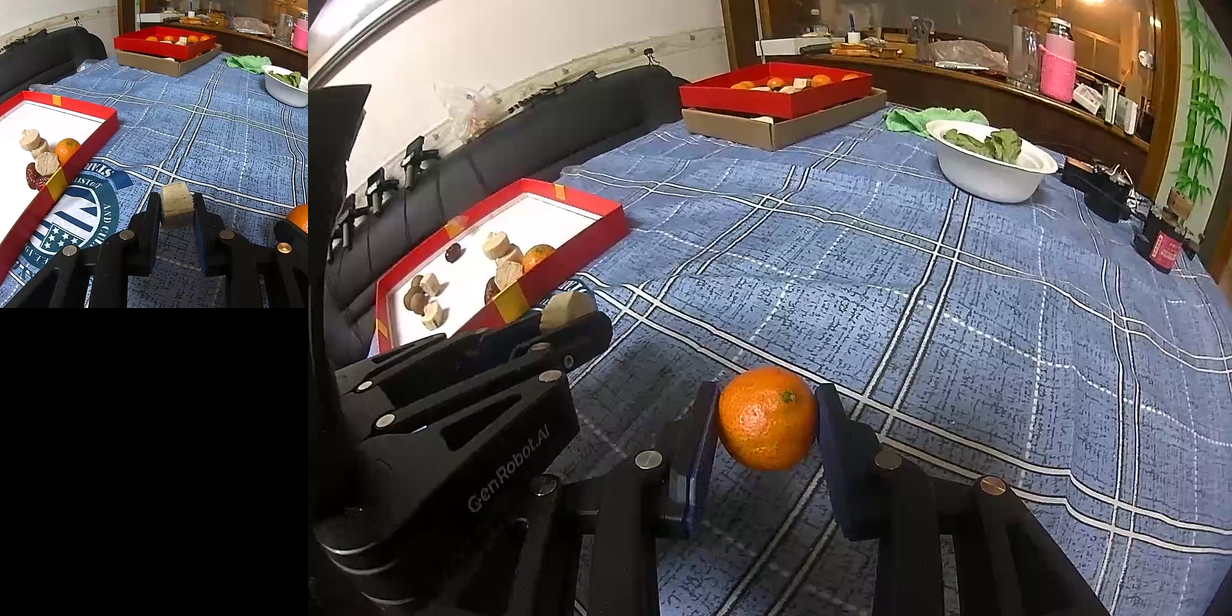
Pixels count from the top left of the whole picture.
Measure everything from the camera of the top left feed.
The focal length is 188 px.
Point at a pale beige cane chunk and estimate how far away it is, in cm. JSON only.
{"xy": [177, 204], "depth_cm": 10.3}
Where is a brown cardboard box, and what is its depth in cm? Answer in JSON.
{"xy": [167, 61], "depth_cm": 39.2}
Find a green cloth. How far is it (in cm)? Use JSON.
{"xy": [247, 61], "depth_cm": 48.5}
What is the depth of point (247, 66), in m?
0.485
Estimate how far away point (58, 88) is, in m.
0.353
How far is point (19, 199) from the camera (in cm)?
15.0
